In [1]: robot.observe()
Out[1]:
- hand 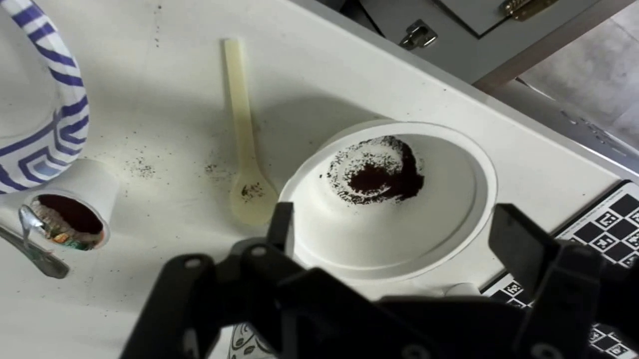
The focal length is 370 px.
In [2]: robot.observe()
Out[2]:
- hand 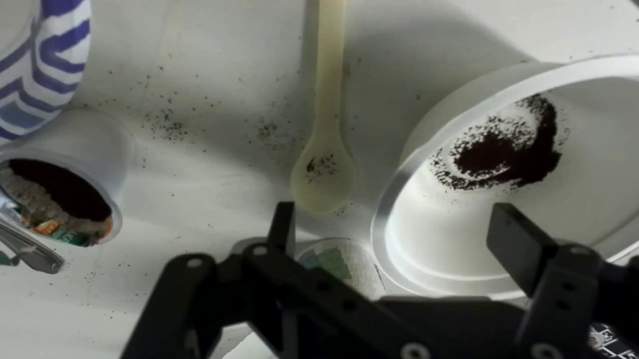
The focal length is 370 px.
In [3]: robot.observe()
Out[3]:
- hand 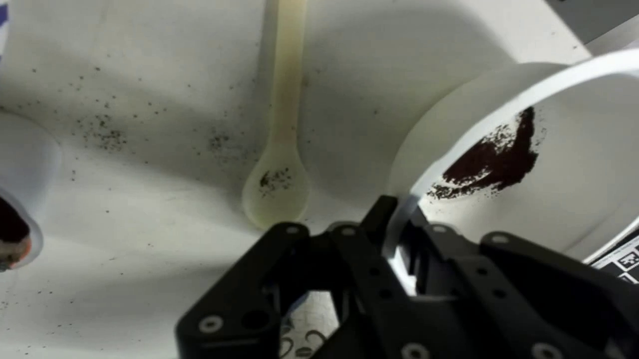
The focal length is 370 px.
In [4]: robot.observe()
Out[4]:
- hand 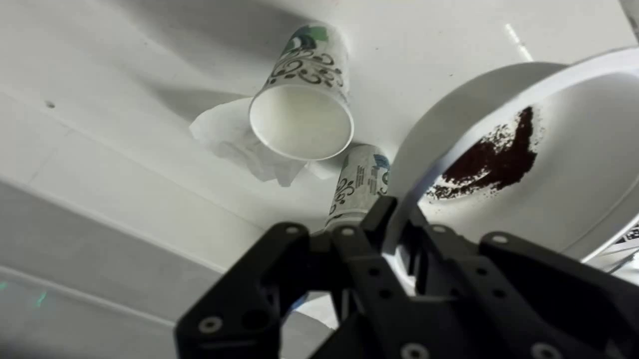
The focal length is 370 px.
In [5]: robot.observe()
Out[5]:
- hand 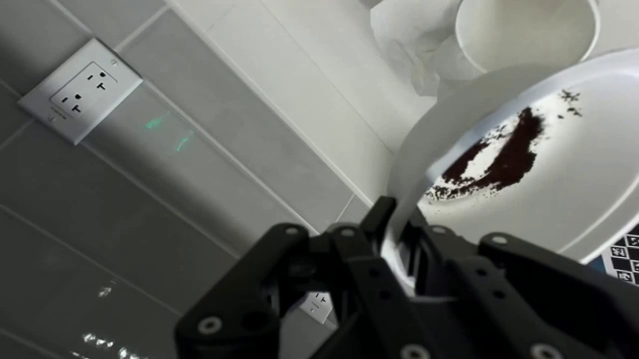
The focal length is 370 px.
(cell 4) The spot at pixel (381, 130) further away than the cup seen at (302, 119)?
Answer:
Yes.
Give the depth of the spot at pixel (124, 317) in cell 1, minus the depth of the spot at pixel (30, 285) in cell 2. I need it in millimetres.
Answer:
121 millimetres.
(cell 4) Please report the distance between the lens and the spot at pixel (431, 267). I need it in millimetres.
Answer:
Roughly 121 millimetres.
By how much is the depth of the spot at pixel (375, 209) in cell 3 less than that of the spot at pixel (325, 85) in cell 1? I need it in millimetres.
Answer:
99 millimetres.
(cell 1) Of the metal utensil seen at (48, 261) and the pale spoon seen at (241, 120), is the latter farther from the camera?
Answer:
No.
